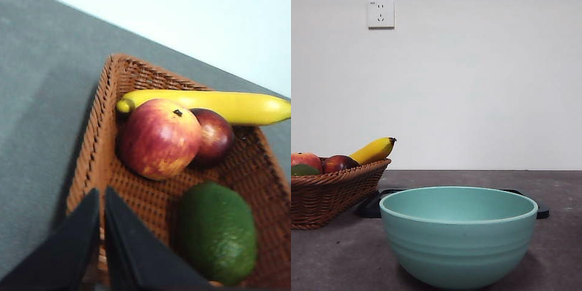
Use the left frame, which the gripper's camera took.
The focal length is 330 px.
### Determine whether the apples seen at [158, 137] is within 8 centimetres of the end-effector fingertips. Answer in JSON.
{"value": false}

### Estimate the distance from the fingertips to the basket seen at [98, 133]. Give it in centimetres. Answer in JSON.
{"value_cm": 12.9}

